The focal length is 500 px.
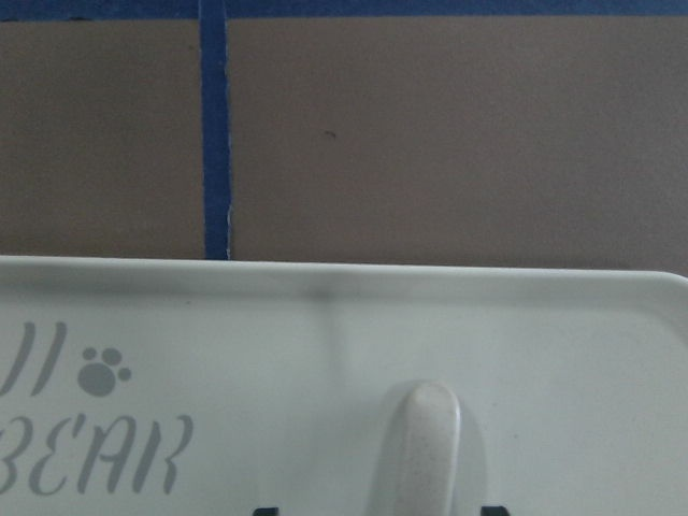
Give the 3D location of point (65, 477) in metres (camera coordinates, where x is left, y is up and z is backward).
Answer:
(0.086, -0.067, -0.154)

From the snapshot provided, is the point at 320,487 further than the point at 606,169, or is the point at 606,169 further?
the point at 606,169

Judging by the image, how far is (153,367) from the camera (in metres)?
0.16

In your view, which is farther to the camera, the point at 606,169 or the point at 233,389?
the point at 606,169

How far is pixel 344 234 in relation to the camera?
0.580ft

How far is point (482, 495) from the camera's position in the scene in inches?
6.44

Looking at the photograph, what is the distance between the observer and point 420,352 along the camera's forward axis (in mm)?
169

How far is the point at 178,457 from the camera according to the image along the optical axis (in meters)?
0.16

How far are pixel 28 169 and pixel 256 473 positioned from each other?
12.8 centimetres

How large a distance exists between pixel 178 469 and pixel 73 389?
42mm

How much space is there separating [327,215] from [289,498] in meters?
0.09

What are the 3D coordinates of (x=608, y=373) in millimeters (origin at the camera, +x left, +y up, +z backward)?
(-91, -39, -173)

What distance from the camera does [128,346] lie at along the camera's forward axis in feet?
0.53

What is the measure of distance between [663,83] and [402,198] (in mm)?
115

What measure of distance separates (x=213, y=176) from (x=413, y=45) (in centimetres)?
8.9

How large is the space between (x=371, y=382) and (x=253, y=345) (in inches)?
1.62

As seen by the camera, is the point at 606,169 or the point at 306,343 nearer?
the point at 306,343

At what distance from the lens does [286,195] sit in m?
0.18

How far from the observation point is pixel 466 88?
0.616 ft

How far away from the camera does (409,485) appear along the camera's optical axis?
162mm

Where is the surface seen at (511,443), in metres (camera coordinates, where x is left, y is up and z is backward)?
(-0.056, -0.061, -0.167)
